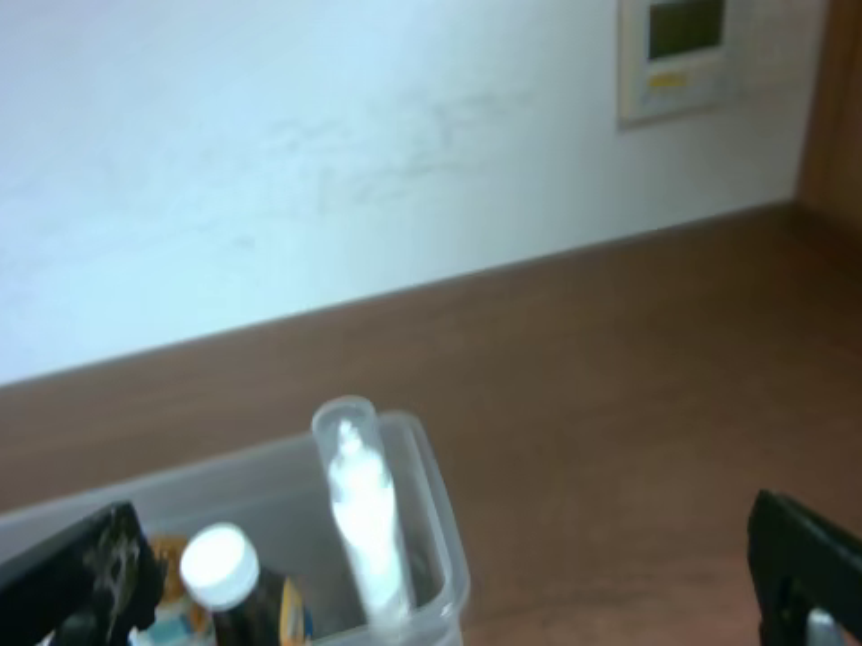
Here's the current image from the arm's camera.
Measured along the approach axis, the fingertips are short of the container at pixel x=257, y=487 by 0.19 m.
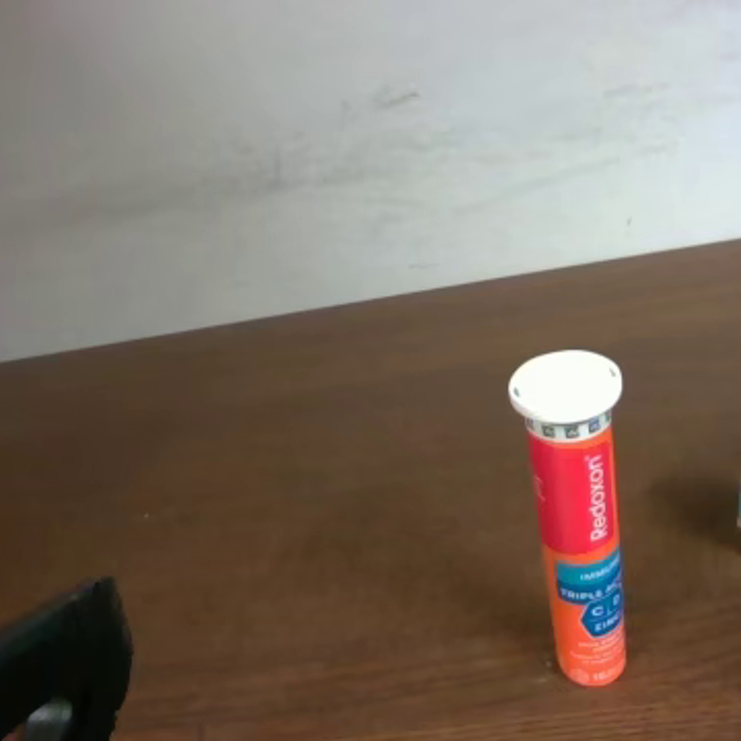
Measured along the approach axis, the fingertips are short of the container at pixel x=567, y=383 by 0.11 m.
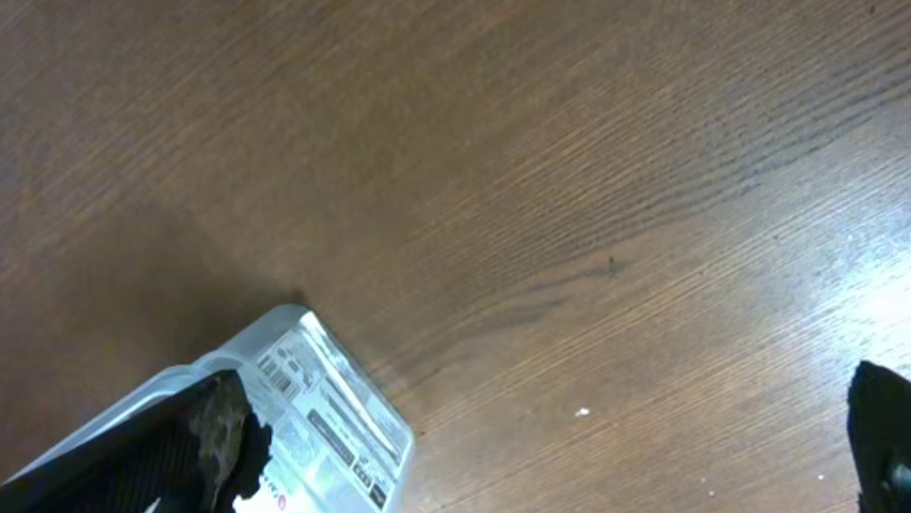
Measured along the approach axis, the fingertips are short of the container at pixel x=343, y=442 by 0.12 m.
